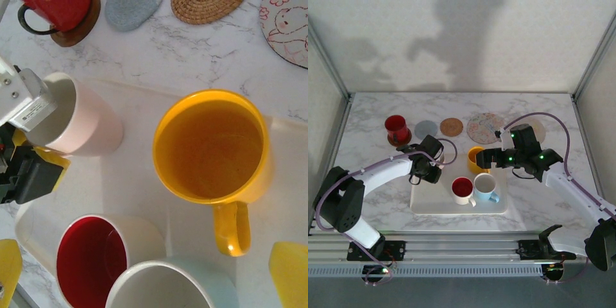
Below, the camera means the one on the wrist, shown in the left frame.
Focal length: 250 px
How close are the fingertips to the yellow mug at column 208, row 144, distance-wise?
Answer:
18.8 centimeters
